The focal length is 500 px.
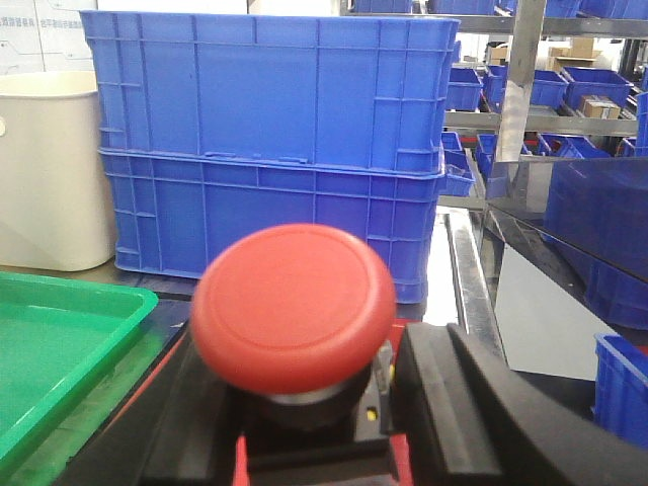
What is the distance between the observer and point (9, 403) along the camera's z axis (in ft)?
1.411

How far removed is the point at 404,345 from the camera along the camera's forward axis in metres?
0.105

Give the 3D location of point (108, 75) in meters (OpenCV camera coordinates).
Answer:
(-0.248, -0.176, 0.581)

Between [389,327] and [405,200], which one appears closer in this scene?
[389,327]

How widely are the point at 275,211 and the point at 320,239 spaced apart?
1.648 feet

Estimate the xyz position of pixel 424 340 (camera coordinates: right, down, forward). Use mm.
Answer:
(21, 23, 103)

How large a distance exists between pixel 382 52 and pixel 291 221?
215 millimetres

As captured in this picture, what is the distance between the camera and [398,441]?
99 mm

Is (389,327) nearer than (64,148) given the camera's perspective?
Yes

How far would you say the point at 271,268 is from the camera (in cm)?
9.4

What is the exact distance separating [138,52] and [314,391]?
56.9cm

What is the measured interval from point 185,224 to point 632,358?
73.8 cm

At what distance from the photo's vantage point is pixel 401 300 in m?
0.598

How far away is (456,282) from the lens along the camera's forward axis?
0.639 metres

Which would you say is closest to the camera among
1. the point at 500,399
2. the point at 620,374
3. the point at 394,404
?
the point at 500,399

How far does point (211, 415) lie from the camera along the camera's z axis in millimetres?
83

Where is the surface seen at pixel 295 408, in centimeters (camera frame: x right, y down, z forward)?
(-0.5, 3.2, 9.0)

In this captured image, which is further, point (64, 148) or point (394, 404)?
point (64, 148)

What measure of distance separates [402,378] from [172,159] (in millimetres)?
544

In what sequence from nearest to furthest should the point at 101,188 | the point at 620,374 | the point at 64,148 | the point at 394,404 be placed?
the point at 394,404 → the point at 64,148 → the point at 101,188 → the point at 620,374

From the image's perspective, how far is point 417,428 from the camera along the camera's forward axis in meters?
0.090

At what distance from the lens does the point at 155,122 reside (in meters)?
0.593

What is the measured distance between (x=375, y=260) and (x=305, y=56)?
18.80 inches
